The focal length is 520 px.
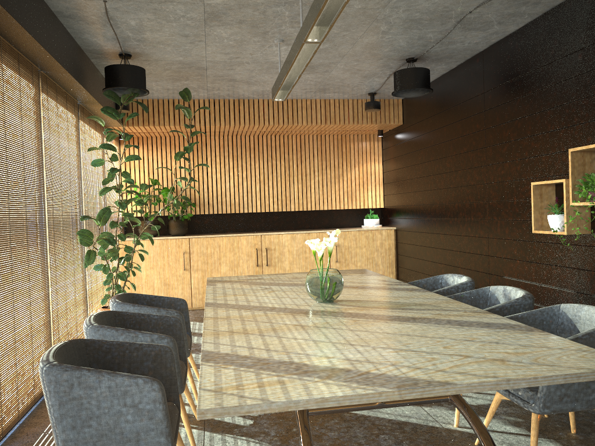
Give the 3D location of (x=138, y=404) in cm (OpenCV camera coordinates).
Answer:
(-77, 88, 250)

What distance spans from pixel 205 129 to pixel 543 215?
6418 mm

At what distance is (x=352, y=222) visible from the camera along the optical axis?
1013 centimetres

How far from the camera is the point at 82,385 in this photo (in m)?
2.47

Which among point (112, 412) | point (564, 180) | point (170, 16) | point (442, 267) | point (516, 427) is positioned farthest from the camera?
point (442, 267)

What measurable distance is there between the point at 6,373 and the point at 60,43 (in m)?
2.96

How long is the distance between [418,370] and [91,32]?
469cm

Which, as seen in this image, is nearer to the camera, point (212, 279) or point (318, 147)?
point (212, 279)

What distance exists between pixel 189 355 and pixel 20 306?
1.44m

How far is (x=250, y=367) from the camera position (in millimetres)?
2304

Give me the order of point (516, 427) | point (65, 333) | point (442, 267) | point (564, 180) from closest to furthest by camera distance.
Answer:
point (516, 427), point (564, 180), point (65, 333), point (442, 267)

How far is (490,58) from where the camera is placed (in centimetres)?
608

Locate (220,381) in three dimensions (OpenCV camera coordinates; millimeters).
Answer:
(-317, 654, 2119)

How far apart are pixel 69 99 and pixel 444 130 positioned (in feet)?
16.2

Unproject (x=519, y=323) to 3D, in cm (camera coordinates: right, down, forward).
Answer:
(128, 58, 297)

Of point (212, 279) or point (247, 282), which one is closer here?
point (247, 282)

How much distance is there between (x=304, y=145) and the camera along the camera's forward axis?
9741 mm

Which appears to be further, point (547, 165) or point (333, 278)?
point (547, 165)

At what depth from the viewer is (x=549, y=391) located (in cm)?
288

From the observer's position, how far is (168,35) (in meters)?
5.33

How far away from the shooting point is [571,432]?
3.61 meters

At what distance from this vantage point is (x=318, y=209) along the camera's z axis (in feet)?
32.2

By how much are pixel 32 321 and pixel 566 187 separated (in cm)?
481
